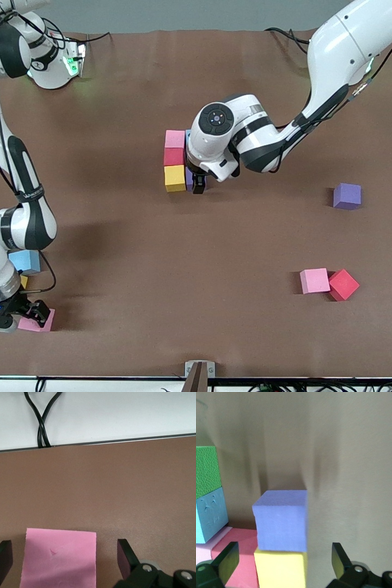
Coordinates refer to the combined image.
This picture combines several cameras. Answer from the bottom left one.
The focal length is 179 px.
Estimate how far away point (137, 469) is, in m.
0.238
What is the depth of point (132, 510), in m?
0.219
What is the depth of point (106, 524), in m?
0.214
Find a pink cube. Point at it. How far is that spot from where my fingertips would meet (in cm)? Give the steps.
Where the fingertips would meet: pixel (64, 543), depth ≈ 16.4 cm
Pink cube: pixel (59, 560), depth ≈ 15.3 cm
Forward = object depth - fingertip depth = 15.3 - 16.4 = -1.1 cm
Right of the fingertips ≈ -0.4 cm
Down from the fingertips ≈ 1.1 cm
Straight-line distance = √(forward² + right² + down²) = √((-1.1)² + (-0.4)² + 1.1²) = 1.6 cm
